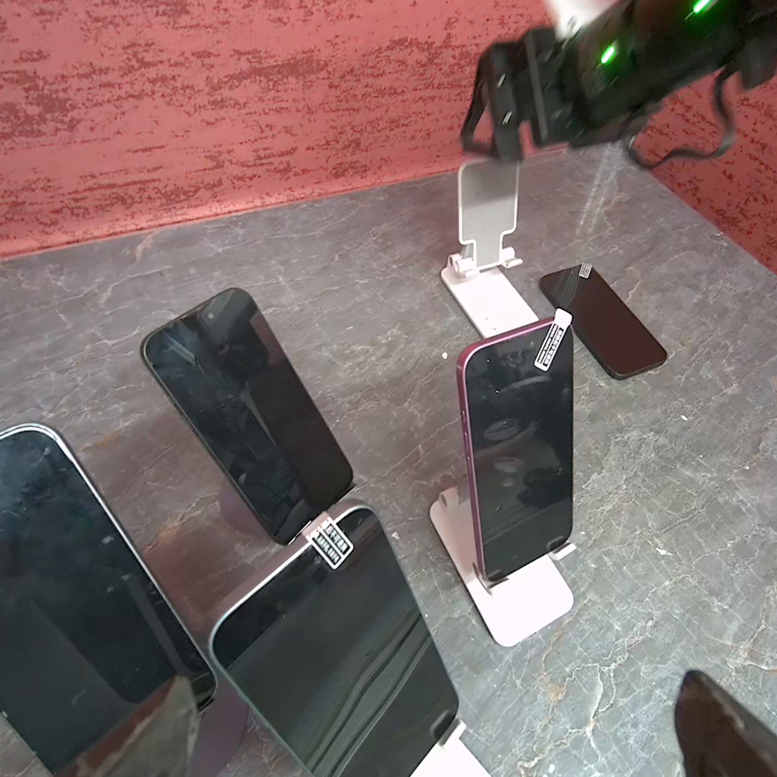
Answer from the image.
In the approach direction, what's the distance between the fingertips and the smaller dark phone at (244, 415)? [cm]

20.6 centimetres

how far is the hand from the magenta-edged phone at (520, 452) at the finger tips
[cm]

19.0 centimetres

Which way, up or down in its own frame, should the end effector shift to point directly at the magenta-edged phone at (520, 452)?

down

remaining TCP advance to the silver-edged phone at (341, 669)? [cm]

7.1 centimetres

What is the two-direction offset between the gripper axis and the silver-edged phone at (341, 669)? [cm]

3.6 centimetres to the left; 8.0 centimetres down

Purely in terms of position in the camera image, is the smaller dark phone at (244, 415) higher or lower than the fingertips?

higher

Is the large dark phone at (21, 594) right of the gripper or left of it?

left

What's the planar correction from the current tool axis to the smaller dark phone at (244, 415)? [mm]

113 millimetres to the left; 39 millimetres down

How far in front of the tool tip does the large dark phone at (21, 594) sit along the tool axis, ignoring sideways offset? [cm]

9.0 centimetres

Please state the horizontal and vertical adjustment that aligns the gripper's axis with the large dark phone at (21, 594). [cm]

17.0 centimetres to the left; 6.0 centimetres down

